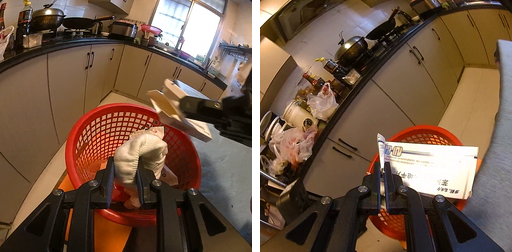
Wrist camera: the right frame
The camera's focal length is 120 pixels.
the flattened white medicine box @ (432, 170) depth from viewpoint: 0.106 m
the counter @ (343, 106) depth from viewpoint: 0.569 m
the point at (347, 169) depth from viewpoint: 0.663 m
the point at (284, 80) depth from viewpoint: 0.685 m
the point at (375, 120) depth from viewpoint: 0.686 m
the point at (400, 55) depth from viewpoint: 0.662 m
